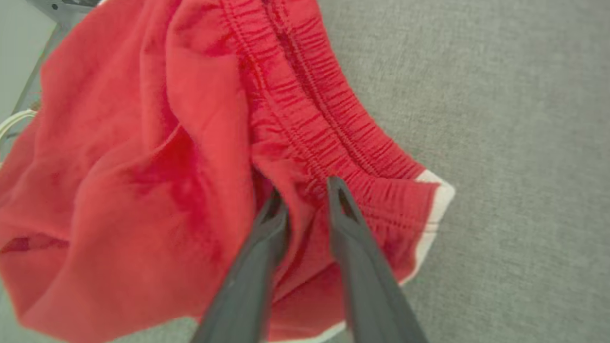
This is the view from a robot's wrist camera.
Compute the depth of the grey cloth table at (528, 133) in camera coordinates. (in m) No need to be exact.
The grey cloth table at (528, 133) sits about 0.11 meters away.
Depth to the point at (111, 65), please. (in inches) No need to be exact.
Its depth is about 5 inches.
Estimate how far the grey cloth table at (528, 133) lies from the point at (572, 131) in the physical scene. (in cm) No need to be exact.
My estimate is 2 centimeters.
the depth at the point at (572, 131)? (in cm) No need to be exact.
Maybe 11 centimeters.
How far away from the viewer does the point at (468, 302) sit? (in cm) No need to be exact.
The point at (468, 302) sits about 10 centimeters away.
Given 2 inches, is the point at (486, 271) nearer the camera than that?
nope
